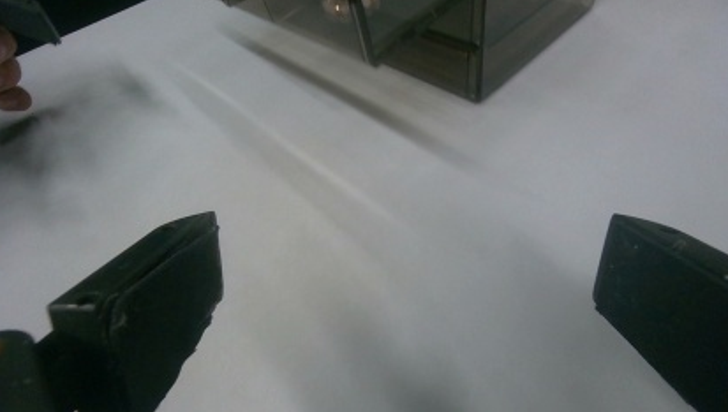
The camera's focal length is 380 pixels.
Input: how far between the spot at (418, 29) and the spot at (189, 389)
Reply in plain English.
Output: That's roughly 7.2 inches.
Input: Work out how far the spot at (156, 353) is from the camera's viewpoint. Reply in plain English.
Output: That's 2.6 inches.
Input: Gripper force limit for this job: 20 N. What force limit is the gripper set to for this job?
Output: The gripper force limit is 20 N.
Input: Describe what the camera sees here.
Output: Two dark gripper jaws reach in from the lower left and lower right over a pale, mostly bare surface with soft shadows. A smoky, see-through container is partly in view at the top. Some fingertips and a dark object show at the upper left.
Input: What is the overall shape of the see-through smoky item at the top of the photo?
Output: Boxy, with straight edges
Input: What distance is the spot at (418, 29) from the camera at? Reply in plain English.
Output: Looks like 6.7 inches.
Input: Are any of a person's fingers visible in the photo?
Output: Yes, some fingertips are visible at the left edge.
